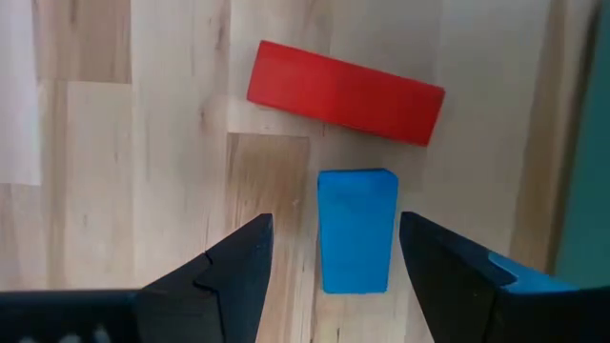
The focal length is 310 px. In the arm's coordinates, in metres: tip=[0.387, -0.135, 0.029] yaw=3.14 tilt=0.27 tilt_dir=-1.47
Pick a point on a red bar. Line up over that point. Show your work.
Red bar: at (345, 92)
Where the gripper would land: (337, 216)
Error right in the picture ≈ 0.003 m
Error up in the picture ≈ 0.049 m
Picture right, in the arm's axes = (cos(yaw), sin(yaw)) = (cos(3.14), sin(3.14)) = (-1.000, 0.002)
Picture up, in the arm's axes = (-sin(yaw), cos(yaw)) = (-0.002, -1.000)
Move = error right · picture right + error up · picture up = 0.003 · (-1.000, 0.002) + 0.049 · (-0.002, -1.000) = (-0.003, -0.049) m
Target = tip + move = (0.387, -0.135) + (-0.003, -0.049) = (0.384, -0.184) m
Distance to move = √((-0.003)² + (-0.049)²) = 0.049 m
Lined up to begin with (within 0.02 m)? 0.049 ≥ 0.02, so no
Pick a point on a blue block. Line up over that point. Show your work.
Blue block: at (357, 242)
Where the gripper would land: (337, 216)
Error right in the picture ≈ 0.009 m
Error up in the picture ≈ -0.012 m
Picture right, in the arm's axes = (cos(yaw), sin(yaw)) = (cos(3.14), sin(3.14)) = (-1.000, 0.002)
Picture up, in the arm's axes = (-sin(yaw), cos(yaw)) = (-0.002, -1.000)
Move = error right · picture right + error up · picture up = 0.009 · (-1.000, 0.002) + (-0.012) · (-0.002, -1.000) = (-0.009, 0.012) m
Target = tip + move = (0.387, -0.135) + (-0.009, 0.012) = (0.378, -0.123) m
Distance to move = √((-0.009)² + 0.012²) = 0.015 m
Lined up to begin with (within 0.02 m)? 0.015 < 0.02, so yes
